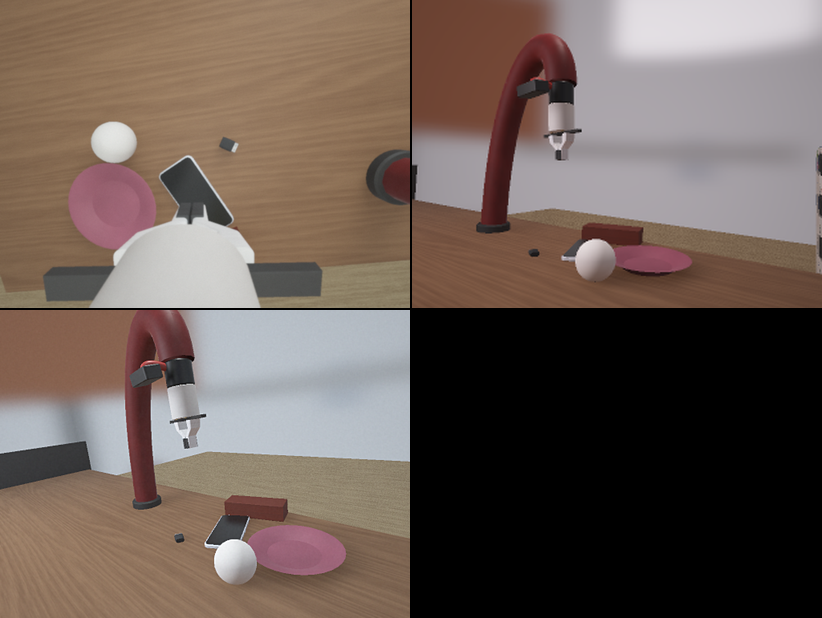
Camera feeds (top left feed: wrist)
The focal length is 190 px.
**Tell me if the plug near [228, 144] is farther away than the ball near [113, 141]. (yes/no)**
yes

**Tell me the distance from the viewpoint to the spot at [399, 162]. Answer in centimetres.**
Around 28.5 centimetres.

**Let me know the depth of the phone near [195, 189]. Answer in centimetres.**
I'd estimate 33.4 centimetres.

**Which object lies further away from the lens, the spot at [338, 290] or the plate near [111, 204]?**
I think the spot at [338, 290].

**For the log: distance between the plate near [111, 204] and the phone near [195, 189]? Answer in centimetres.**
Approximately 16.5 centimetres.

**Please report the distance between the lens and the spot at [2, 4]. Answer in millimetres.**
Roughly 318 millimetres.

